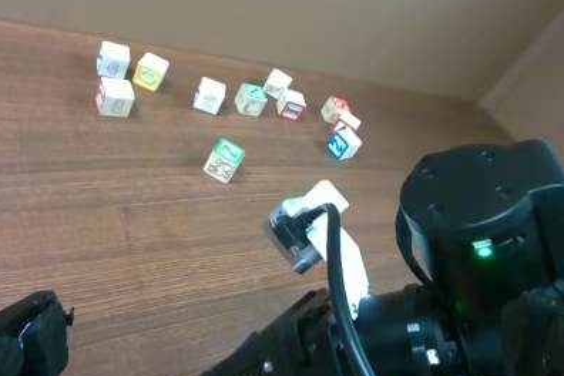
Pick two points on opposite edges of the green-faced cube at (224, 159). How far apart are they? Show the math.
Actual size ≈ 4.3 cm
Edges: (213, 177), (235, 144)
Size in pixels = √((235 - 213)² + (177 - 144)²) = 40 px
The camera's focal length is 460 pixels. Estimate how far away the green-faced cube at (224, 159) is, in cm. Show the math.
Depth = focal length · actual size / size in pixels = 460 · 4.3 / 40 = 49.5 cm
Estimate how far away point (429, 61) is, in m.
0.95
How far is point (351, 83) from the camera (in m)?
0.86
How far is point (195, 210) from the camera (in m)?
0.45
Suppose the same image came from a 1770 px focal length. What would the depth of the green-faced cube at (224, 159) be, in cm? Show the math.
Depth = focal length · actual size / size in pixels = 1770 · 4.3 / 40 = 190.3 cm
